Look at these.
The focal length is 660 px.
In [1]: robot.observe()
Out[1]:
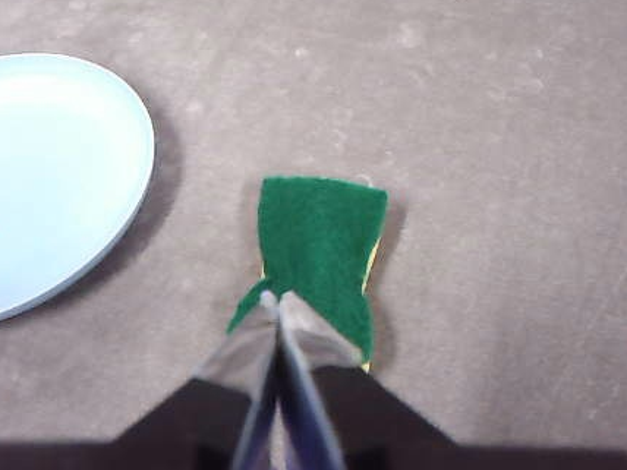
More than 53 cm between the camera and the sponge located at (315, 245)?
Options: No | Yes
No
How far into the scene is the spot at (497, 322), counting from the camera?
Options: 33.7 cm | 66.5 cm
33.7 cm
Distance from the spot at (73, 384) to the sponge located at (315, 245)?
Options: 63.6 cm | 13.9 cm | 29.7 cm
13.9 cm
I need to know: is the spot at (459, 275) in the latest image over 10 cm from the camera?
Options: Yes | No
Yes
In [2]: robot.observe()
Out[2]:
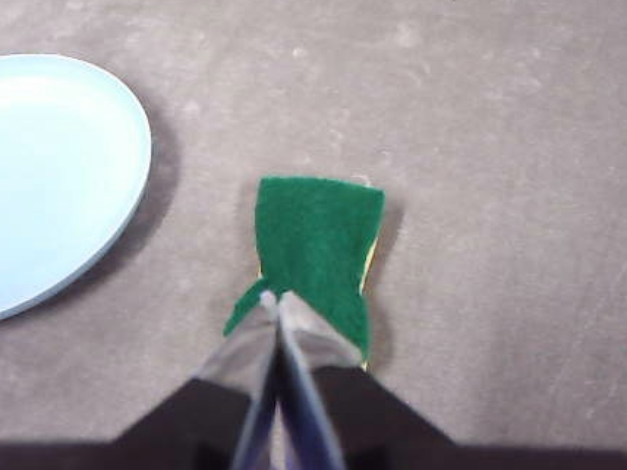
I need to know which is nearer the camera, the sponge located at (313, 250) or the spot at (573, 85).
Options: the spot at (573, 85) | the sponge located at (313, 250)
the sponge located at (313, 250)
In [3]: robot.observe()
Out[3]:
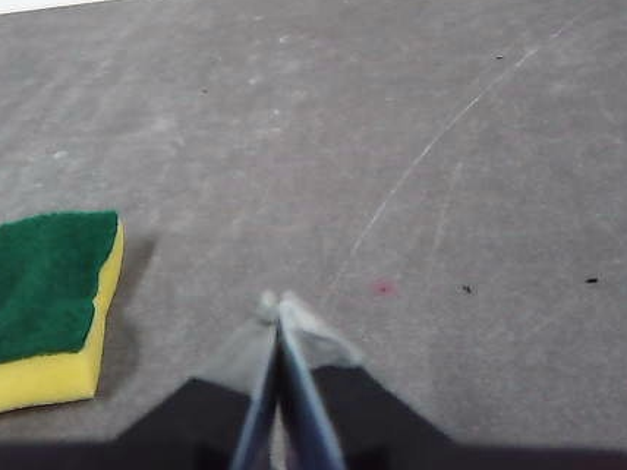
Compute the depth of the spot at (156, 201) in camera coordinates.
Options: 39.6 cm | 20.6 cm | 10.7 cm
39.6 cm
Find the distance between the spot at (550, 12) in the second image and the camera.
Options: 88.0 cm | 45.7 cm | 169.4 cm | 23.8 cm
45.7 cm
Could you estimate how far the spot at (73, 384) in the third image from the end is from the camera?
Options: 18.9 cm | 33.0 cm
33.0 cm
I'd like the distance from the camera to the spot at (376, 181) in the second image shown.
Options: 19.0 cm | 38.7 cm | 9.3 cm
38.7 cm
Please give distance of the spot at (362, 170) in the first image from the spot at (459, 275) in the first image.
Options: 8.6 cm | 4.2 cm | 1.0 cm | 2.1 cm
8.6 cm
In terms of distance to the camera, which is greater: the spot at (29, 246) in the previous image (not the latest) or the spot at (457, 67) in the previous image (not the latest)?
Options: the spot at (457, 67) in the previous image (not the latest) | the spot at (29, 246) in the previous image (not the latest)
the spot at (457, 67) in the previous image (not the latest)
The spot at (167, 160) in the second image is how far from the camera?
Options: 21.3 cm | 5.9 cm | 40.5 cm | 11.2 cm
40.5 cm
